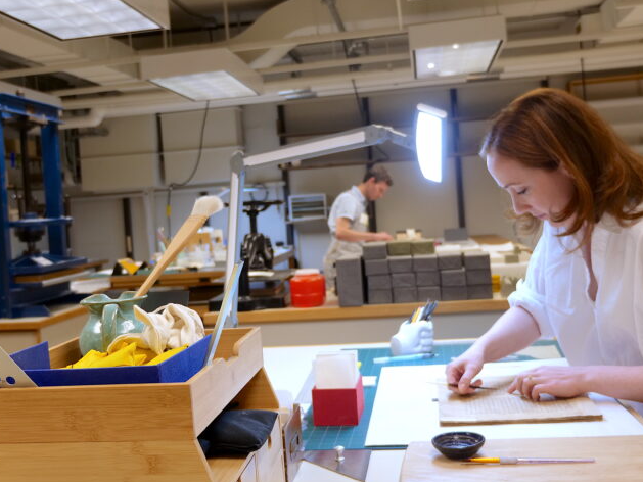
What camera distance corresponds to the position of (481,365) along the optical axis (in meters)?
1.78

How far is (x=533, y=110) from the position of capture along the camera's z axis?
160cm

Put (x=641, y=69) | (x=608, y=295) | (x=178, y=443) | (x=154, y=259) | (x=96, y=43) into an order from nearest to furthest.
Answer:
(x=178, y=443)
(x=608, y=295)
(x=96, y=43)
(x=154, y=259)
(x=641, y=69)

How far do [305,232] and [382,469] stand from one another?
8.83 m

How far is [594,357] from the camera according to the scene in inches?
72.9

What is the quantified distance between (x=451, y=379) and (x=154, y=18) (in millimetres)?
2633

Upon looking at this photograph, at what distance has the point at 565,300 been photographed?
6.17ft

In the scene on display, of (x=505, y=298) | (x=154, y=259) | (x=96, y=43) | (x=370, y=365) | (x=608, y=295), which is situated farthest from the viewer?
(x=154, y=259)

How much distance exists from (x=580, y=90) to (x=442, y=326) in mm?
6798

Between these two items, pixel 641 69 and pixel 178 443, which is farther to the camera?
pixel 641 69

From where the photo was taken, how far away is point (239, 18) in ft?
26.3

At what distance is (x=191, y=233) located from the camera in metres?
1.29

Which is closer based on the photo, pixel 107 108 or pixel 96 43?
pixel 96 43

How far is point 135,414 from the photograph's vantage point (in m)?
0.93

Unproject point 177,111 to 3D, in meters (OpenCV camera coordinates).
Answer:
(-2.09, -1.87, 10.22)

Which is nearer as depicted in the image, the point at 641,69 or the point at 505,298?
the point at 505,298

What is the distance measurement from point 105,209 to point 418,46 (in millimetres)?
6941

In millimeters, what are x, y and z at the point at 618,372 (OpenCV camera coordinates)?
(619, 273, 1518)

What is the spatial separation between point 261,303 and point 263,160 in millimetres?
2734

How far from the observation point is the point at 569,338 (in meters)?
1.91

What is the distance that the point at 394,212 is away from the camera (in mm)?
10125

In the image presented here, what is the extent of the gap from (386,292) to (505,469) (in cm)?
272

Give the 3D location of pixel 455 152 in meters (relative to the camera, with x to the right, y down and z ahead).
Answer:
(1.84, -1.22, 9.90)
